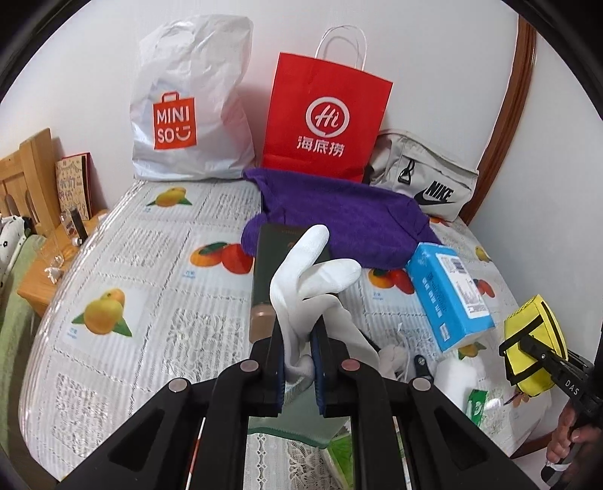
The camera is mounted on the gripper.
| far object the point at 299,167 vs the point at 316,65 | The point at 299,167. |
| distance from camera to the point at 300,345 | 10.3 cm. |
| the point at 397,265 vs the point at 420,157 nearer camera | The point at 397,265. |
